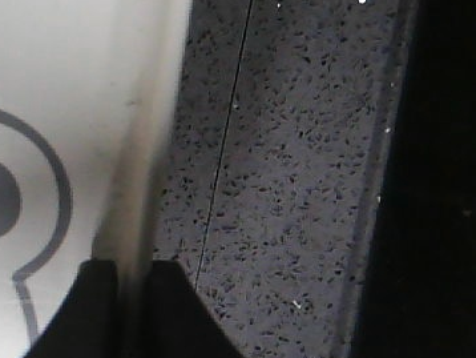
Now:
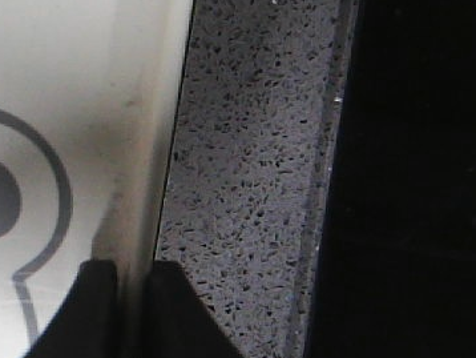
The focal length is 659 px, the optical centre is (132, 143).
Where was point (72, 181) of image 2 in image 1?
moved
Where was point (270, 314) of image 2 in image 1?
[364, 66]
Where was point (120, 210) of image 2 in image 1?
moved
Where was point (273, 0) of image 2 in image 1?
out of view
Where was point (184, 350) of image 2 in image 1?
on the gripper
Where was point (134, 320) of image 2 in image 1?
on the gripper
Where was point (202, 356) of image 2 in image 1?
on the gripper
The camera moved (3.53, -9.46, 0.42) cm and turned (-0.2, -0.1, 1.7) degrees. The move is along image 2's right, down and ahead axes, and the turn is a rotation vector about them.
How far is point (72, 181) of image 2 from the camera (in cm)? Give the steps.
In image 1: it moved, so can't triangulate
Estimated depth ≈ 12.8 cm
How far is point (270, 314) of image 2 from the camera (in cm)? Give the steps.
In image 1: (364, 66)
Lens distortion: small
With the camera's turn undone = (364, 66) rotated by (0.2, 0.1, -1.7) degrees = (363, 57)
Disparity in y = 57 − 314 = -257 px
Pixels from centre = 57 − 143 = -86 px
Depth = (focal length × move down − pixels from centre × move ahead) / disparity = (659 × (-9.46) − (-86) × 0.42) / (-257) = (-6234.14 − (-36.12)) / (-257) = -6198.02 / (-257) = 24.1 cm
